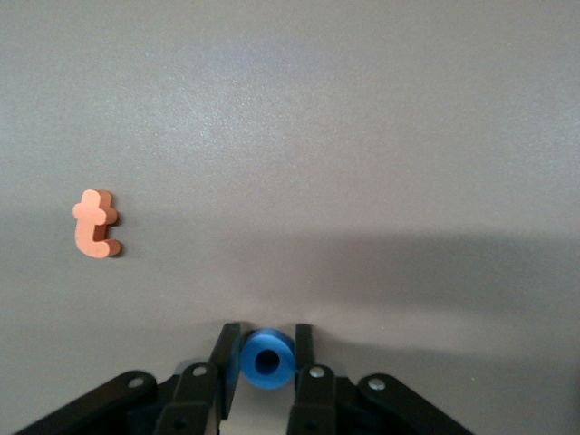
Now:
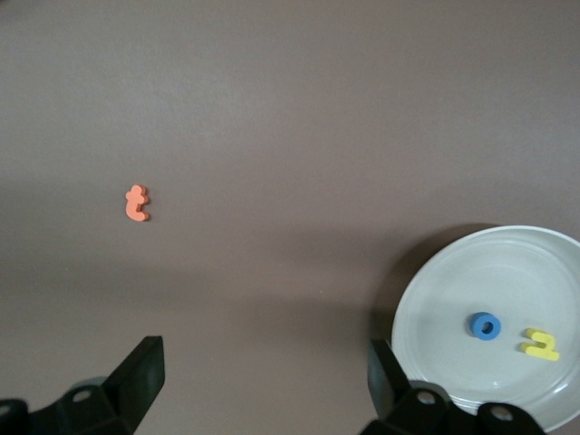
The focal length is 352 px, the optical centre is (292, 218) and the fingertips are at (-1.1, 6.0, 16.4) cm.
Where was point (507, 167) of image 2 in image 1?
out of view
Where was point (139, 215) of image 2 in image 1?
[99, 247]
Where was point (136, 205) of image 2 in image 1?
[93, 228]
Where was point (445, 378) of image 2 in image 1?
out of view
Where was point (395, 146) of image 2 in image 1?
out of view
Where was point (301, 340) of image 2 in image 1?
out of view
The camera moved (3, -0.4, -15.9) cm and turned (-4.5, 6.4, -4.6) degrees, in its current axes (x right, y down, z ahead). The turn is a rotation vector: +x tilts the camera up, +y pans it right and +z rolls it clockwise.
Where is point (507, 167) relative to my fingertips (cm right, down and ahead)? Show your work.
Match in image 1: out of view, so can't triangulate
Depth ~ 30.1 cm
Right of the camera ~ 18.7 cm
Down from the camera ~ -4.5 cm
Offset = (right, down, depth) - fingertips = (18.7, -4.5, 30.1) - (-1.1, 6.0, 16.4) = (19.8, -10.5, 13.7) cm
Would the fingertips close on that exact spot? no
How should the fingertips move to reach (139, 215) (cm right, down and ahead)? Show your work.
Match in image 1: (99, 247)
Lens distortion: small
Corrected for the turn = (99, 247) rotated by (4.5, -6.4, 4.6) degrees = (44, 202)
Shift in x = 44 - 139 = -95 px
Pixels from centre = 44 - 292 = -248 px
Depth = (focal length * move right - pixels from centre * move ahead) / shift = (352 * 3 - (-248) * (-15.9)) / (-95) = (1056 - 3943.2) / (-95) = -2887.2 / (-95) = 30.4 cm
Right of the camera = (x - centre x) * depth / focal length = (139 - 292) * 30.4 / 352 = -13.2 cm
Down from the camera = (y - centre y) * depth / focal length = (215 - 218) * 30.4 / 352 = -0.3 cm
Offset = (right, down, depth) - fingertips = (-13.2, -0.3, 30.4) - (-1.1, 6.0, 16.4) = (-12.1, -6.3, 14.0) cm
Would the fingertips close on that exact spot? no
